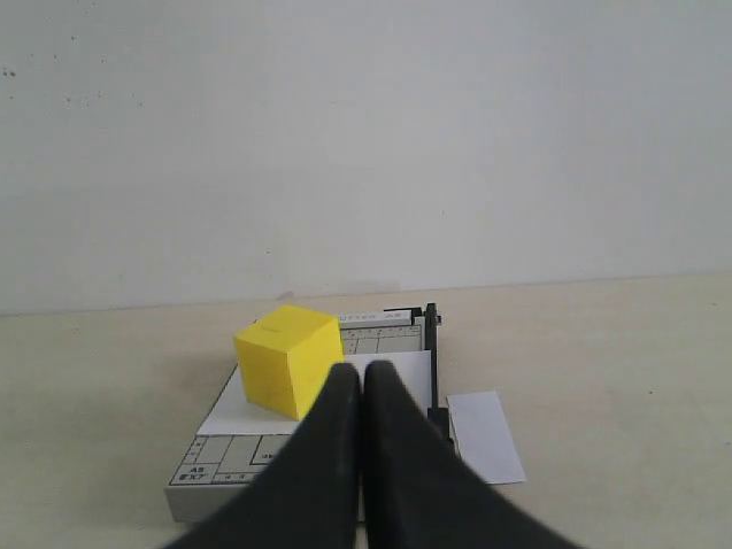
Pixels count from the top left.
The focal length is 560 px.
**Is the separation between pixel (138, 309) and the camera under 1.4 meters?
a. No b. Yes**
b. Yes

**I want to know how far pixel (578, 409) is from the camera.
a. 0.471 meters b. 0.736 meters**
a. 0.471 meters

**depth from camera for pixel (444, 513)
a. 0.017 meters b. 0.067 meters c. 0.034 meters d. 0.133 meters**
b. 0.067 meters

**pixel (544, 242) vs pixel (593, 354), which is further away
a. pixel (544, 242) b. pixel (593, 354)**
a. pixel (544, 242)

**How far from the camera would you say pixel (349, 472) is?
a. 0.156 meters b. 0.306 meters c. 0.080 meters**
c. 0.080 meters

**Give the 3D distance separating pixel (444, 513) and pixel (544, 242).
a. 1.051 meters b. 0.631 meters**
b. 0.631 meters

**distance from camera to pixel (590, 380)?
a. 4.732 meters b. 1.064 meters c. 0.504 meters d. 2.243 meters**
c. 0.504 meters

